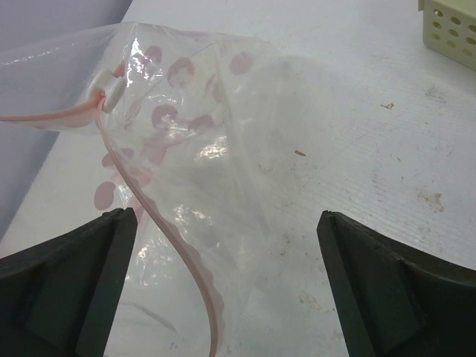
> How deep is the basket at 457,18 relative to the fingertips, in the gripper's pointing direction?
15.9 centimeters or so.
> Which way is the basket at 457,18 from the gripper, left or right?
That's right.
